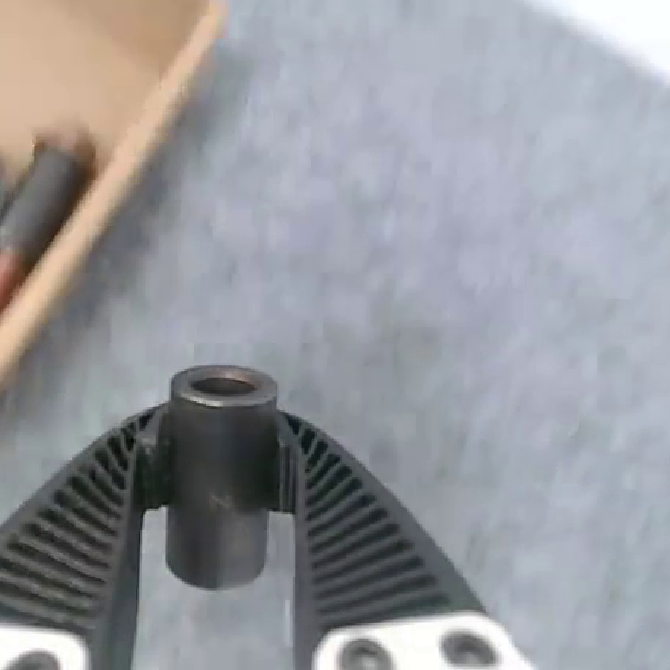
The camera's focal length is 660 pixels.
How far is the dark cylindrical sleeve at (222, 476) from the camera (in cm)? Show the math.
Actual size ~ 2.1 cm
Endpoints: (160, 475), (280, 478)
Size in the image = sqrt((280 - 160)**2 + (478 - 475)**2) = 120 px
Depth = focal length * actual size / size in the image = 660 * 2.1 / 120 = 11.6 cm
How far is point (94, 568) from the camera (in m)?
0.086
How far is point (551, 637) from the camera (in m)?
0.222
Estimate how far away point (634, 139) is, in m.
0.338
